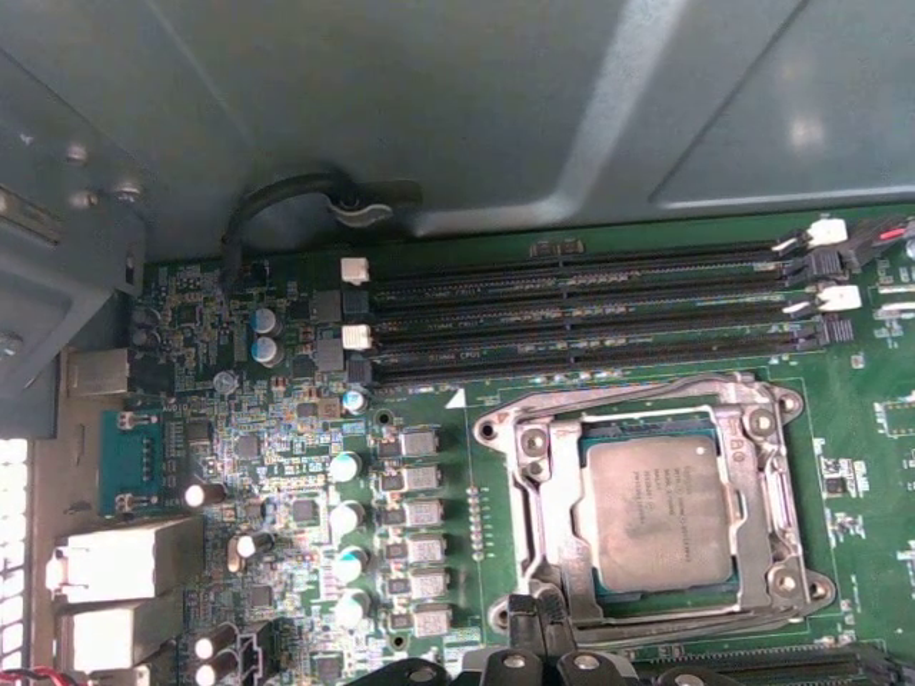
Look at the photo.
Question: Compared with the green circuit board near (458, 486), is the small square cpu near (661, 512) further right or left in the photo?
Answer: right

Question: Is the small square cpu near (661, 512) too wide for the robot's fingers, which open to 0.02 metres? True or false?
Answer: True.

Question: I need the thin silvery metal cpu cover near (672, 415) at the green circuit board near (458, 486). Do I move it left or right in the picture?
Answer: left

